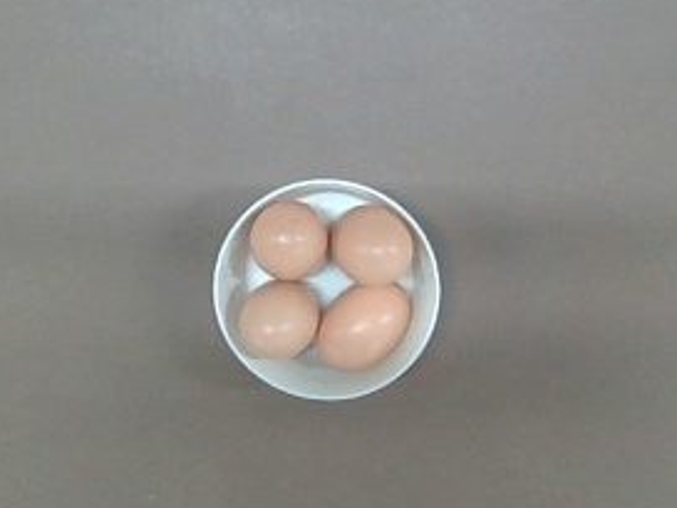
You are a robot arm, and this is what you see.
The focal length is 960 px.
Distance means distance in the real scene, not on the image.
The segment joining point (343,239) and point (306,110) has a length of eight centimetres.
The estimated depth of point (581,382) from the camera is fifty-six centimetres.
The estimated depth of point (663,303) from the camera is fifty-five centimetres.
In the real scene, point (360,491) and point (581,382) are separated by fourteen centimetres, point to point.
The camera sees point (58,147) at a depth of fifty-four centimetres.
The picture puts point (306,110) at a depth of fifty-three centimetres.
